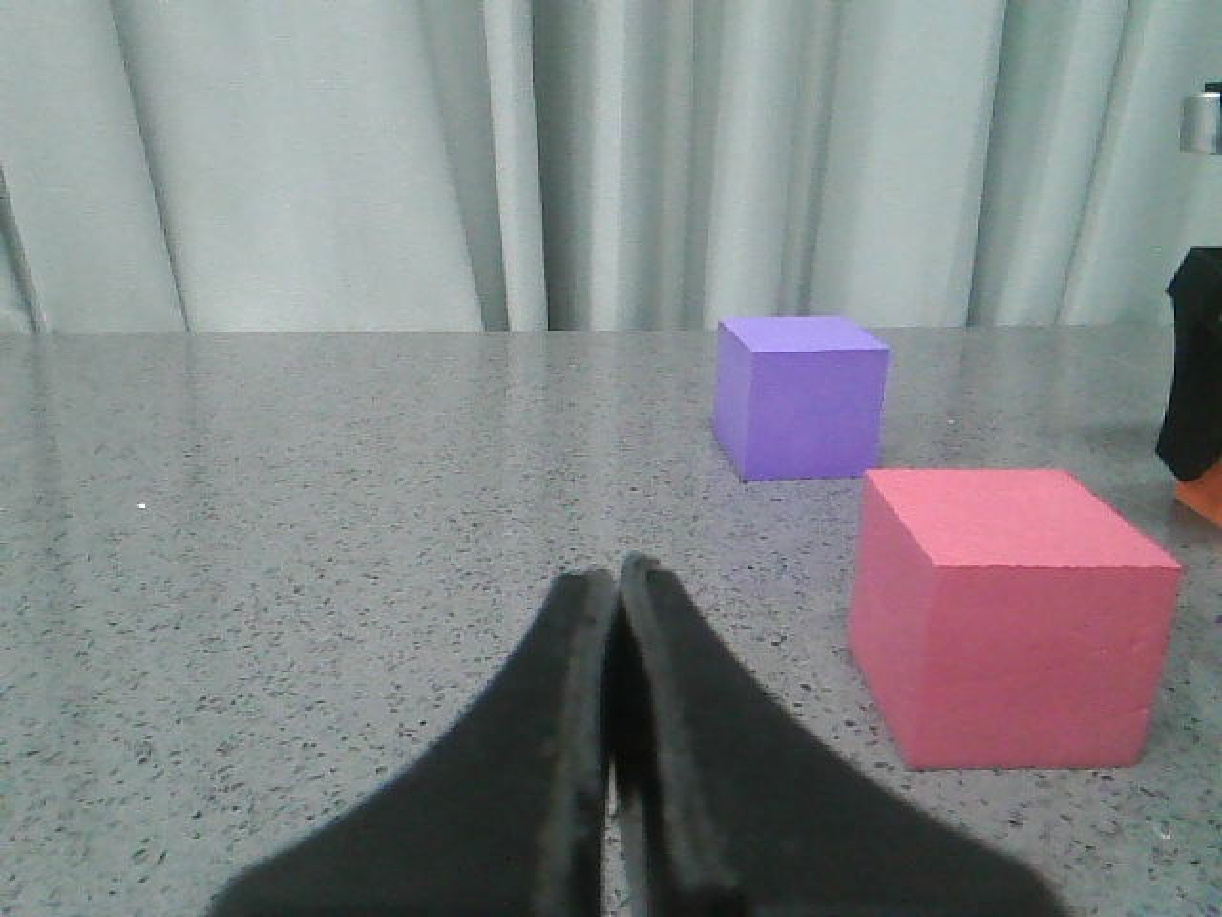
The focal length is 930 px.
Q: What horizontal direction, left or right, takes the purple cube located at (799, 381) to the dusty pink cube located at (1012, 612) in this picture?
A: right
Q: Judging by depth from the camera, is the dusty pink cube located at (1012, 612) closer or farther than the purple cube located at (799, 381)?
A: closer
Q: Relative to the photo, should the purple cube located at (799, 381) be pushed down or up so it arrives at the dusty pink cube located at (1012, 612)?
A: down
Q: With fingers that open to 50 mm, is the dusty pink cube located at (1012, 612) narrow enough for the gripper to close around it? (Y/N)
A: N
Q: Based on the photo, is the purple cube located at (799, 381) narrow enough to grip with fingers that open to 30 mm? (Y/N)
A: N
